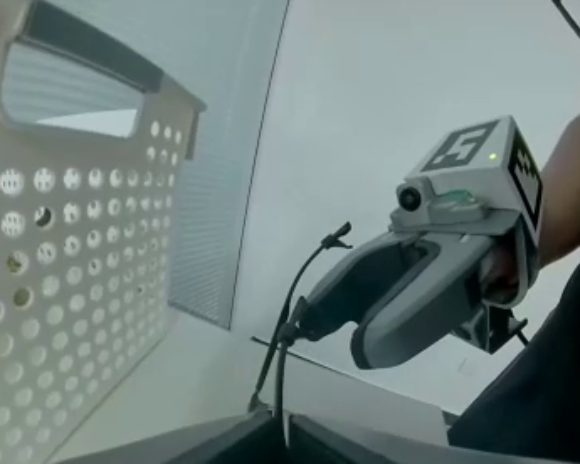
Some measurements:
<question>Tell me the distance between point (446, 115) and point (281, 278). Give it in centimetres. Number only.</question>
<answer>85.5</answer>
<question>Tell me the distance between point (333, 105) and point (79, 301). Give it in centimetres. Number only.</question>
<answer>95.6</answer>
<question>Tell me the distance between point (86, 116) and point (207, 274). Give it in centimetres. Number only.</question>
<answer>60.3</answer>
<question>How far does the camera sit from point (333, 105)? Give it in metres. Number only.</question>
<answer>0.888</answer>
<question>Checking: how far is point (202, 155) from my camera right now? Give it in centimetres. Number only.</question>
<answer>70.8</answer>
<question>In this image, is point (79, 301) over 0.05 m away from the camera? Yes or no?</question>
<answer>Yes.</answer>
